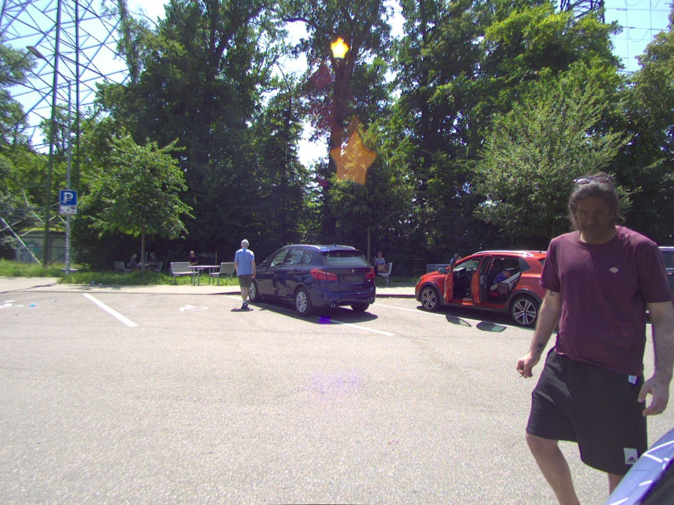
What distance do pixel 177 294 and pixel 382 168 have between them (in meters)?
10.2

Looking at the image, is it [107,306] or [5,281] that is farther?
[5,281]

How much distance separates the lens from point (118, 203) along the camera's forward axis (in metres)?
17.5

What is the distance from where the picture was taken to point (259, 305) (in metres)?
10.9

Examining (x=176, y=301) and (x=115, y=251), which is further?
(x=115, y=251)

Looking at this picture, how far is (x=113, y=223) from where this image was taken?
18492mm

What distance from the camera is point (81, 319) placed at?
329 inches

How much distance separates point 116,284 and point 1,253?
135 feet

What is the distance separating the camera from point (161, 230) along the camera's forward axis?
690 inches

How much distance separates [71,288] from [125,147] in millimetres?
6458

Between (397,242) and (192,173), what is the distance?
543 inches

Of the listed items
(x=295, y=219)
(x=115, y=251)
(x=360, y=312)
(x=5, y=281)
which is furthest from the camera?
(x=115, y=251)

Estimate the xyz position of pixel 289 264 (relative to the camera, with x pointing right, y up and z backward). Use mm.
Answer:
(-1169, -273, -10341)

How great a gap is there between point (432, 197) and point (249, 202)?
11.6 metres

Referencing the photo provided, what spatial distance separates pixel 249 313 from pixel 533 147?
14144 mm

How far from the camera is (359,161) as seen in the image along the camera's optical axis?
60.2ft

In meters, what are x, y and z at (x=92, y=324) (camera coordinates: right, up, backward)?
(-4.64, -1.32, -7.78)

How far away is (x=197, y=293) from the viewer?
1324 centimetres

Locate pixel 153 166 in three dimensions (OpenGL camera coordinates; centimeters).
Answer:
(-785, 356, -1759)

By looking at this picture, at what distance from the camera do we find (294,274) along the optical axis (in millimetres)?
9645

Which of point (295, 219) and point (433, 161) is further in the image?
point (433, 161)

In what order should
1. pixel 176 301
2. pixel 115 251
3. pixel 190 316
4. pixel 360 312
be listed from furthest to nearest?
pixel 115 251 > pixel 176 301 > pixel 360 312 > pixel 190 316

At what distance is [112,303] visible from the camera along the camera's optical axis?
35.4ft
